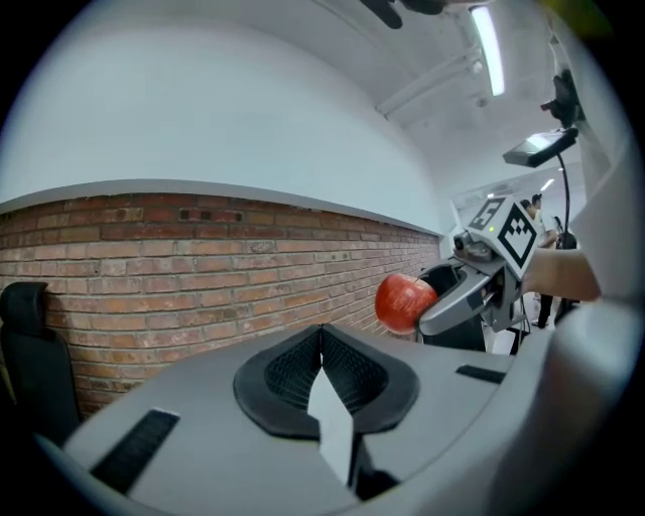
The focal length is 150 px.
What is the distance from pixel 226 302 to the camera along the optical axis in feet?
1.554

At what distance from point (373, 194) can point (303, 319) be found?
80.0cm

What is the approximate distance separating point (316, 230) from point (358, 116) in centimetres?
105.7

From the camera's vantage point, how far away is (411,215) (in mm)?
1238

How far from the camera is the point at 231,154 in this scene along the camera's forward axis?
1.292ft

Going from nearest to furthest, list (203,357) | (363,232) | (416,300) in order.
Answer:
(203,357), (416,300), (363,232)

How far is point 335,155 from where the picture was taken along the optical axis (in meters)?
0.692

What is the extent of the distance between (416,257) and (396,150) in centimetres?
118.5

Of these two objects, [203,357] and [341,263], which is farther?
[341,263]

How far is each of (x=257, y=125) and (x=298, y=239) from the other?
19.78 inches

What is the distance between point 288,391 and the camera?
70mm

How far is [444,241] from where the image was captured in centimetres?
239.5

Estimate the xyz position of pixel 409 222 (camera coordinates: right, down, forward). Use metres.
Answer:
(0.763, -0.286, 1.179)

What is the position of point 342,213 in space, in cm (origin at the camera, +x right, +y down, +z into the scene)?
(11.7, -22.9, 79.7)

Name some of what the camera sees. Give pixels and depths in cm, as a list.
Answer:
- apple (406, 302): 14.6 cm

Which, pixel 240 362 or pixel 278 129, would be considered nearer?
pixel 240 362

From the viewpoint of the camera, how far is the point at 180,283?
1.286ft

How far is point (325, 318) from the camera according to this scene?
0.711m
